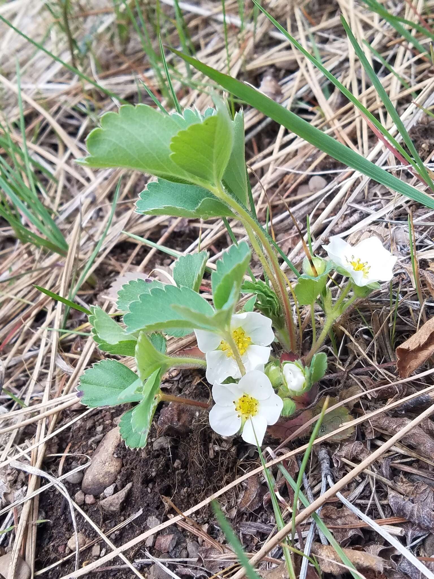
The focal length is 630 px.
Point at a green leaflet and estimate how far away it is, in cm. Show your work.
Pixel: (180, 201)
Endpoints: (140, 196), (231, 211)
Size in the image = sqrt((231 - 140)**2 + (211 - 196)**2) = 92 px
Actual size ~ 2.4 cm
Distance from the camera = focal length * actual size / size in the image = 630 * 2.4 / 92 = 16.4 cm
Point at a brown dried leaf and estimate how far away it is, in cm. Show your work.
Pixel: (352, 555)
Endpoints: (311, 552), (387, 565)
Size in the image = sqrt((387 - 311)**2 + (565 - 552)**2) = 77 px
Actual size ~ 1.8 cm
Distance from the camera = focal length * actual size / size in the image = 630 * 1.8 / 77 = 14.7 cm
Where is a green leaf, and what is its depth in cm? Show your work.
Pixel: (135, 142)
Endpoints: (90, 133), (193, 177)
Size in the image = sqrt((193 - 90)**2 + (177 - 133)**2) = 112 px
Actual size ~ 2.6 cm
Distance from the camera = focal length * actual size / size in the image = 630 * 2.6 / 112 = 14.6 cm
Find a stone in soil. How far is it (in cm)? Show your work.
Pixel: (103, 465)
Endpoints: (91, 494), (118, 428)
Size in the image = sqrt((118 - 91)**2 + (494 - 428)**2) = 71 px
Actual size ~ 2.0 cm
Distance from the camera = focal length * actual size / size in the image = 630 * 2.0 / 71 = 17.7 cm
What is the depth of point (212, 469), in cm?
17.3
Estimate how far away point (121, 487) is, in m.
0.177
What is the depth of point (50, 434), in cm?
19.3
